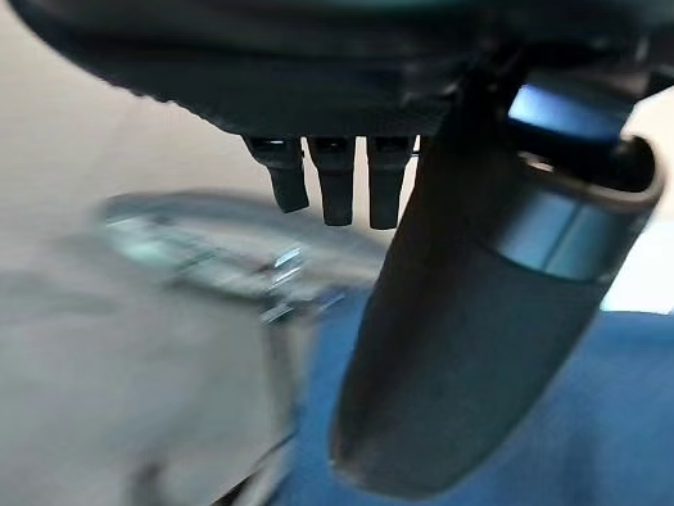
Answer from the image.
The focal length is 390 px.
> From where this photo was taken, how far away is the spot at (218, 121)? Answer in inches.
Maybe 2.9 inches.
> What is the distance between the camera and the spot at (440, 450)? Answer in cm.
5.9 centimetres or so.
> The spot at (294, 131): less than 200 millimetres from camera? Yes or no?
yes
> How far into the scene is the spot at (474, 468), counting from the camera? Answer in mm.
60 millimetres, roughly.
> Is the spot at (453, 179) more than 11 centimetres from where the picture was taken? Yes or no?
no
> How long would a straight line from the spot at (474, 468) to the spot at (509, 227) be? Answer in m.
Somewhere around 0.042 metres.
